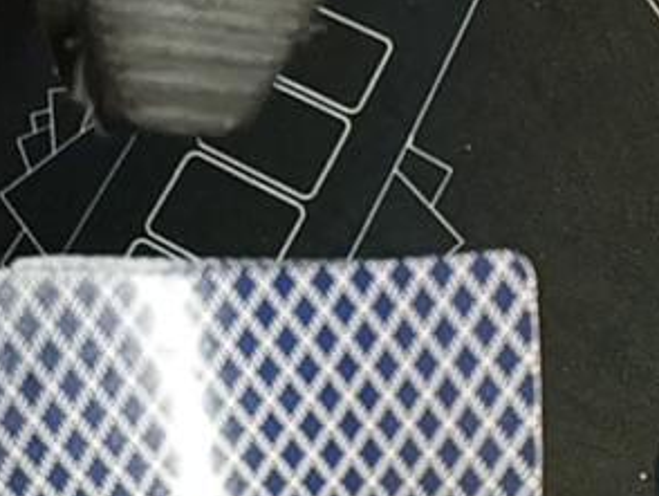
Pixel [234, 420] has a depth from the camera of 72 millimetres.
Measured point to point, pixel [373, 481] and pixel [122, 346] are 28 millimetres apart.
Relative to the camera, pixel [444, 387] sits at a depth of 73 millimetres.
